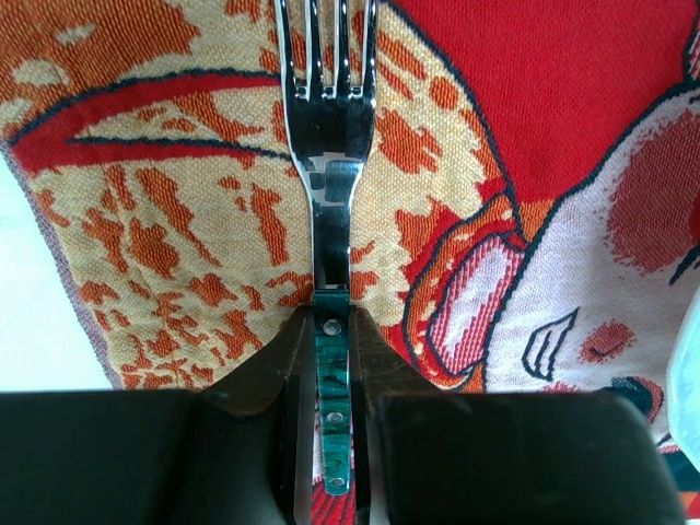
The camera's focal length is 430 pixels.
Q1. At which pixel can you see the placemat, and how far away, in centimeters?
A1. <525, 109>, 11 centimetres

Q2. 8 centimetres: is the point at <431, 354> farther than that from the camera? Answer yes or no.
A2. yes

